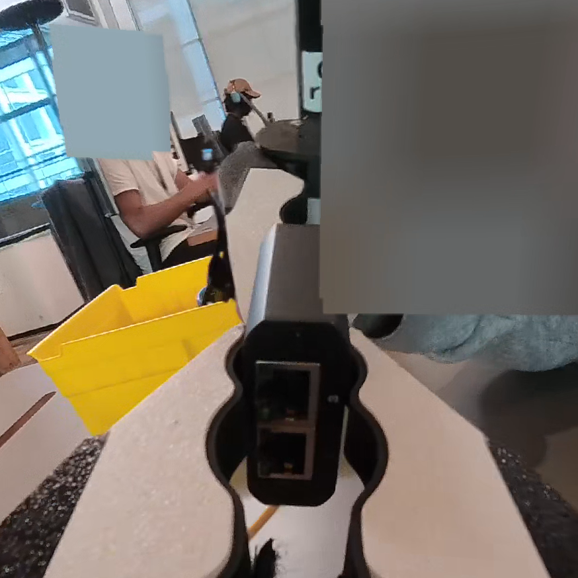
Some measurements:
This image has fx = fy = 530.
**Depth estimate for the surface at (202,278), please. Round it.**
66 cm

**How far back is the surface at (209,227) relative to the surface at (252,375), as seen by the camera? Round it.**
193 cm

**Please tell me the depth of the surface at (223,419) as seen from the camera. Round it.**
10 cm

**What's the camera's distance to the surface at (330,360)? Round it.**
11 cm

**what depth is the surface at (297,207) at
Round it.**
23 cm

